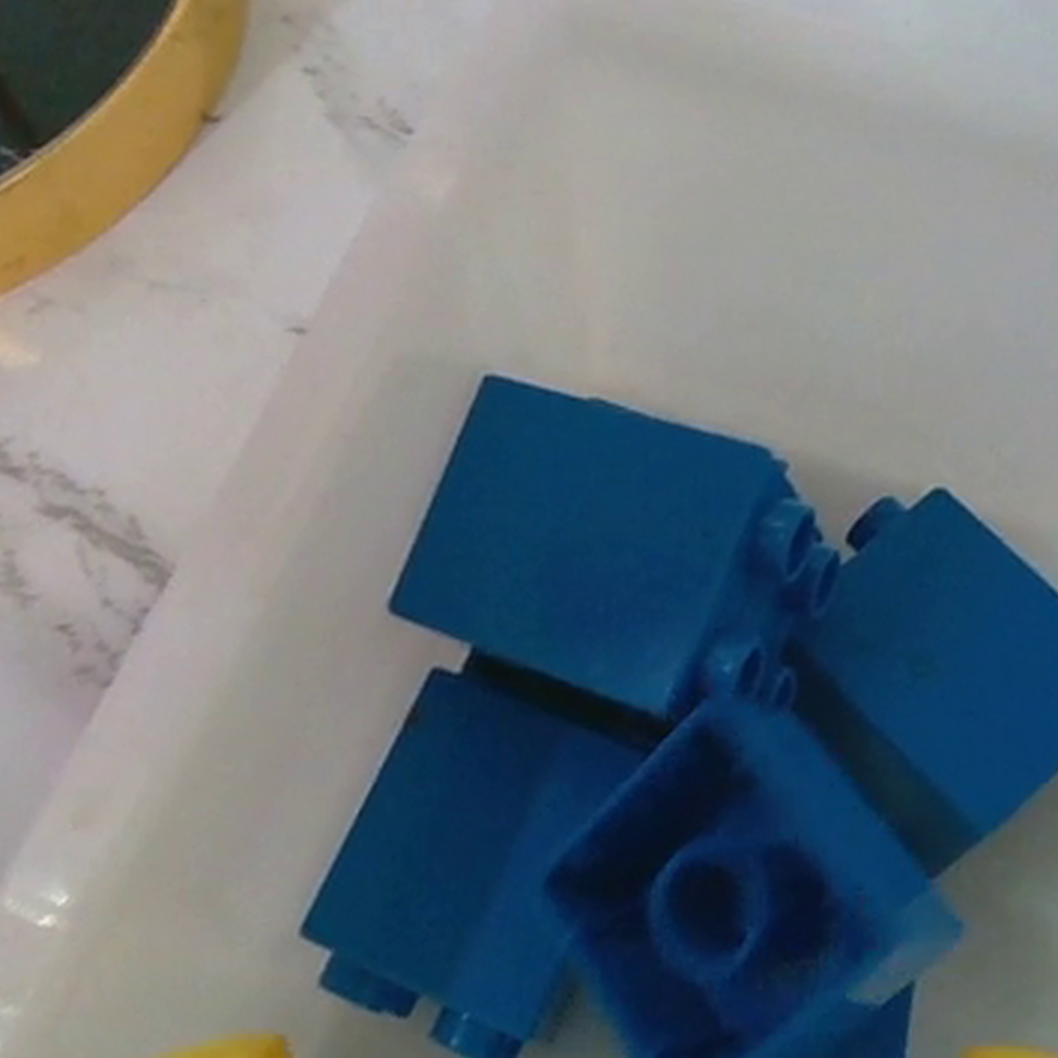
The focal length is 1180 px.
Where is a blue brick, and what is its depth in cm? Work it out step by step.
Position in the image: (954, 676)
Opposite edges: (841, 577), (1046, 782)
Span in the image = sqrt((1046 - 841)^2 + (782 - 577)^2) = 290 px
True span: about 3.7 cm
Distance from the camera = focal length * true span / span in the image = 1180 * 3.7 / 290 = 15.1 cm
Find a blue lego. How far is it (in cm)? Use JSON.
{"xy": [635, 557], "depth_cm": 13.4}
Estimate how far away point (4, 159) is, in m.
0.21
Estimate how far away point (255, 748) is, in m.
0.19
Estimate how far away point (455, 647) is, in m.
0.19
